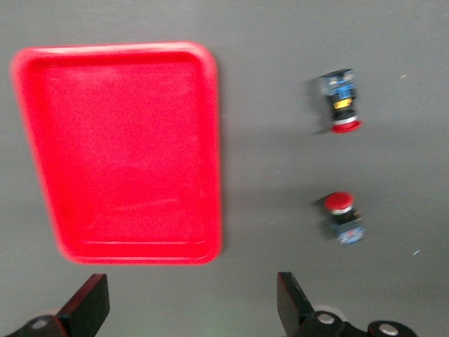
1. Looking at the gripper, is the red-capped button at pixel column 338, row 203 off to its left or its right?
Looks like right.
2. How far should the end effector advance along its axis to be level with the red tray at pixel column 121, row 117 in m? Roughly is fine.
0.26 m along the approach axis.
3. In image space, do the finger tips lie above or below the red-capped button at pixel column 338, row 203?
In the frame, the finger tips are below the red-capped button at pixel column 338, row 203.
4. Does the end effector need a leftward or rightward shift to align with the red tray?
From what I can see, left.
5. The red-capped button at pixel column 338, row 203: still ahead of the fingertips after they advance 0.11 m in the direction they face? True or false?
true
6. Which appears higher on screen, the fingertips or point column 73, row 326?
In the image, the fingertips appear higher than point column 73, row 326.
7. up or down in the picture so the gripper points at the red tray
Up.
